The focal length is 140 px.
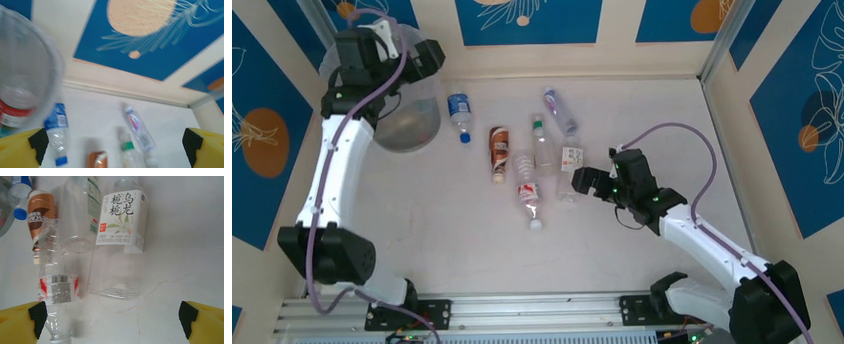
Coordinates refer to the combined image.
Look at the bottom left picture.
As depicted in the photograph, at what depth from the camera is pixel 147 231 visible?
0.217 metres

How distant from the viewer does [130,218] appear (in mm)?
181

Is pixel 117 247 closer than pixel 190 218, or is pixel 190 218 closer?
pixel 190 218

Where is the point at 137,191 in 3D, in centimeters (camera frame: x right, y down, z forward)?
(3.6, -9.4, 18.7)

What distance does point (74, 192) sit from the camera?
229mm

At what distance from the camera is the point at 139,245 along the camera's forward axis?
18.9 centimetres

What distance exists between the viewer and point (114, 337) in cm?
20.9

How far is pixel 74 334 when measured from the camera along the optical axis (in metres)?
0.247

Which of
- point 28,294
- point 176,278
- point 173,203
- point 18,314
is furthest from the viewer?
point 28,294

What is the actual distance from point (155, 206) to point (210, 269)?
4.75 inches

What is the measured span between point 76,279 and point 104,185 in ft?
0.656

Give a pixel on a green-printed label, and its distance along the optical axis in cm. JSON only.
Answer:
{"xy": [93, 204], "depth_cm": 23.0}

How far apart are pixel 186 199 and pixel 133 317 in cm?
18.9

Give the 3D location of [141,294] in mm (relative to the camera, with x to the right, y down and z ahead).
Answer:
(45, 50, 202)

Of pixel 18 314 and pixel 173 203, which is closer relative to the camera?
pixel 18 314

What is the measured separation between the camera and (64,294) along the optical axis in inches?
8.52

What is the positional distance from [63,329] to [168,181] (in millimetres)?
286

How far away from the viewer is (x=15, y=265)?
397mm
